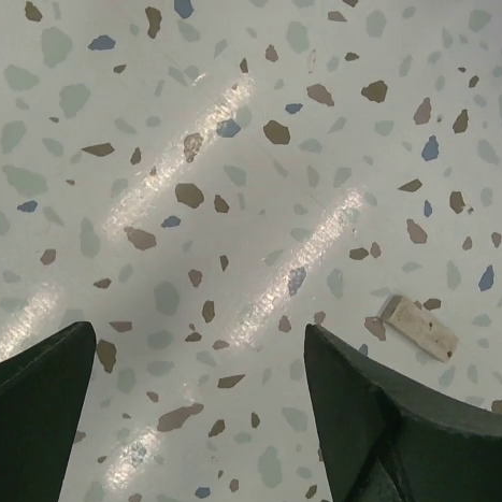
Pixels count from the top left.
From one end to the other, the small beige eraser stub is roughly 0.058 metres.
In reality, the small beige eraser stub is 0.021 metres wide.
